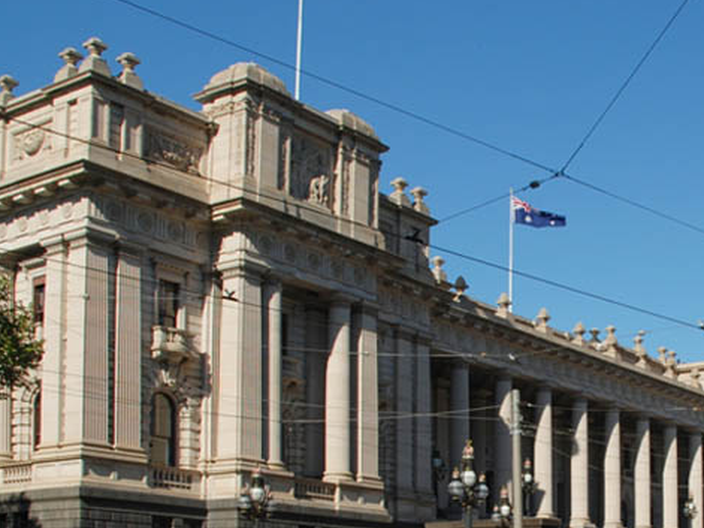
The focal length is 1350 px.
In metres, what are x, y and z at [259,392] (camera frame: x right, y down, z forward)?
(-3.32, 4.62, 48.77)

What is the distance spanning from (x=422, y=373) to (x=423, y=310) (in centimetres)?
283

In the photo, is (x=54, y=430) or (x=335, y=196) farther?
(x=335, y=196)

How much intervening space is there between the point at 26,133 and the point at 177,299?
25.4 ft

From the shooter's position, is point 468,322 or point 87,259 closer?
point 87,259

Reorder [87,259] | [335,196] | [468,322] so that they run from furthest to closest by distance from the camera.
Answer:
[468,322] > [335,196] > [87,259]

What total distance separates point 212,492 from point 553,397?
1353 inches

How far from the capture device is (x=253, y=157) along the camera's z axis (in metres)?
49.5

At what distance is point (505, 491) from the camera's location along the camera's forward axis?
6284 centimetres

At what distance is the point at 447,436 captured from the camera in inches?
2699

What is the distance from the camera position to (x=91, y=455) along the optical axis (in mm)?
43697

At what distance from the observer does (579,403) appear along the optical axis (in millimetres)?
77559

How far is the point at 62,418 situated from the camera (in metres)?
44.8

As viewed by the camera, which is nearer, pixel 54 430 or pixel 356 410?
pixel 54 430

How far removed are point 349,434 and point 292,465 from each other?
8.37 ft

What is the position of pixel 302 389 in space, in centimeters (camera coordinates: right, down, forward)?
(-193, 492, 5303)

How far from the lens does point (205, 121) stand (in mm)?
49920

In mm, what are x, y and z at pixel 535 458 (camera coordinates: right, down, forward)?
(10004, 10587, 72933)

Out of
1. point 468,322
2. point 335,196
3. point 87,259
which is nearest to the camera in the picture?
point 87,259

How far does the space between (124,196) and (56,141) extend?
123 inches

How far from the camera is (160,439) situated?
157 ft

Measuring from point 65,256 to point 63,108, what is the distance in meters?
5.08

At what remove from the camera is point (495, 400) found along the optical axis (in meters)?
73.0
